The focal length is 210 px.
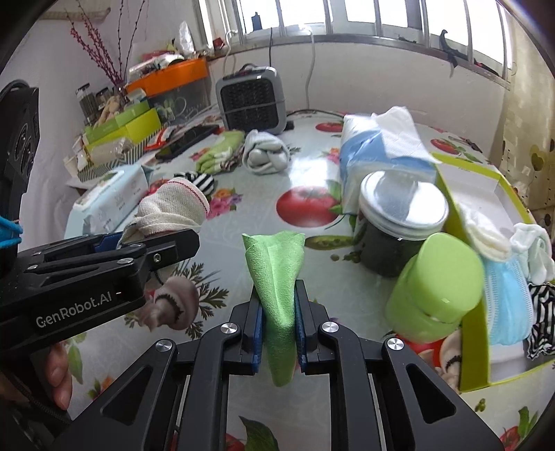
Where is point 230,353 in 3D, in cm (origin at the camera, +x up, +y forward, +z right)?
(-4.5, 6.9, -1.7)

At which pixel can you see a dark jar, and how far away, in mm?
(399,225), 116 mm

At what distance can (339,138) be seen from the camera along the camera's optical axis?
0.337m

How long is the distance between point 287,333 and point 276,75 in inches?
14.71

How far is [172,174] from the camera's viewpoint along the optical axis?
329mm

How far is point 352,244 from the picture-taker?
0.594 feet

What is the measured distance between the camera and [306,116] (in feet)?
1.449

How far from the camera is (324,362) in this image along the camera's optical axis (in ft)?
0.216

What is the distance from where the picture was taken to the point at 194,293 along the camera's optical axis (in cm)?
16.8

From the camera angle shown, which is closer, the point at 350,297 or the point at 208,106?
the point at 350,297

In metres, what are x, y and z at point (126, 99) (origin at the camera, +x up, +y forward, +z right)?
(0.531, 0.566, -0.595)

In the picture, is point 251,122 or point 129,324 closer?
point 129,324

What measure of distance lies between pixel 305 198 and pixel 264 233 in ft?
0.212

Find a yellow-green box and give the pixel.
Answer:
(475,329)

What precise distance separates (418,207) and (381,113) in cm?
53.5

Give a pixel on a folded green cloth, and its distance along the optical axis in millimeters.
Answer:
(276, 277), 109 millimeters

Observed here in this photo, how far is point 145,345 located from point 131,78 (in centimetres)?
79.8

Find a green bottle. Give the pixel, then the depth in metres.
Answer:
(437, 288), 0.080 metres

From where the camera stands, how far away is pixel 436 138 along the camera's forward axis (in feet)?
1.083

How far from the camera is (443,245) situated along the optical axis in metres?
0.095

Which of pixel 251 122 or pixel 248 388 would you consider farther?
pixel 251 122
